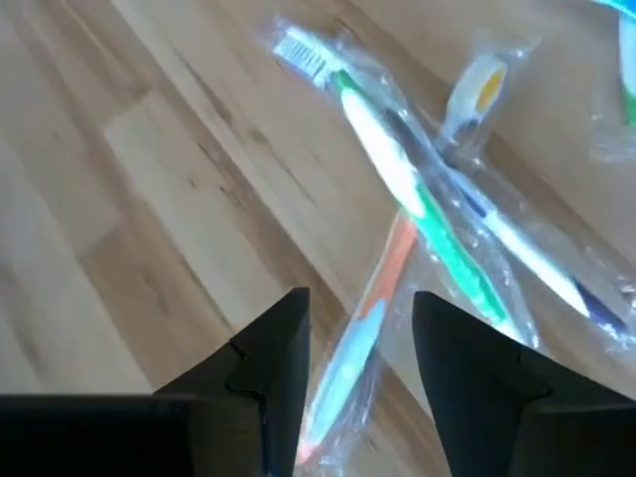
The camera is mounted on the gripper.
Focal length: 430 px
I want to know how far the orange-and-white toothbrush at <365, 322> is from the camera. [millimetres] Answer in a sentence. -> Along the camera's viewing axis, the orange-and-white toothbrush at <365, 322> is 177 mm out.
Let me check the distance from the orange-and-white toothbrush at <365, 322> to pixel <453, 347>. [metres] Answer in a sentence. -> Taking depth into account, the orange-and-white toothbrush at <365, 322> and pixel <453, 347> are 0.10 m apart.
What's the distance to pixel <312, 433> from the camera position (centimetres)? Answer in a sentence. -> Pixel <312, 433> sits 17 cm from the camera.
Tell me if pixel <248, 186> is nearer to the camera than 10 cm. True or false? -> false
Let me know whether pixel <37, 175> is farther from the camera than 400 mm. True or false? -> false
